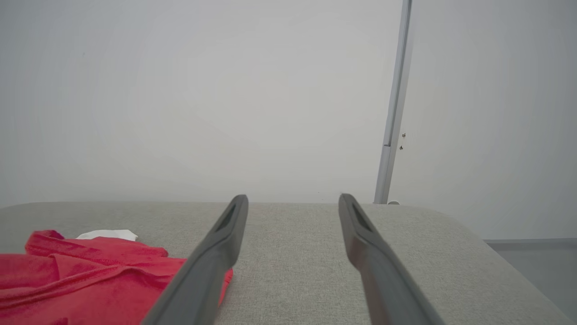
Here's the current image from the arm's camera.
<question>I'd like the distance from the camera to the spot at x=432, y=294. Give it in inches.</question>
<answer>About 11 in.</answer>
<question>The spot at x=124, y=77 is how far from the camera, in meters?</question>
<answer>The depth is 0.56 m.</answer>
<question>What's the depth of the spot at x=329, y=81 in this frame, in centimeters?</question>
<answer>I'd say 58 cm.</answer>
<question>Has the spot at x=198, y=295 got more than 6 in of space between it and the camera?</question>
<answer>No</answer>
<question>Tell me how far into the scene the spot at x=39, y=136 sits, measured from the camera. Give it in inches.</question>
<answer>Looks like 24 in.</answer>
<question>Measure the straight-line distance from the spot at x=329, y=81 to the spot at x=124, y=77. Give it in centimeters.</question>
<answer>Just about 52 cm.</answer>
